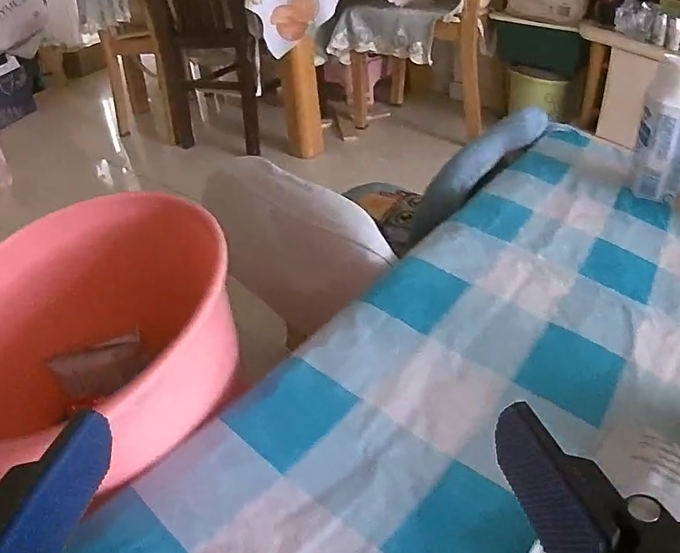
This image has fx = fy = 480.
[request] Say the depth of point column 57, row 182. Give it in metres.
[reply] 1.566 m
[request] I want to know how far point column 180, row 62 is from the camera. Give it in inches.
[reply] 56.2 in
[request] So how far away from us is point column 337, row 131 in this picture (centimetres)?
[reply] 159.2 cm
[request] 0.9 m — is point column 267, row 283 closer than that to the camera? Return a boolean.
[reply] true
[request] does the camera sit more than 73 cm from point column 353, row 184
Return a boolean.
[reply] true
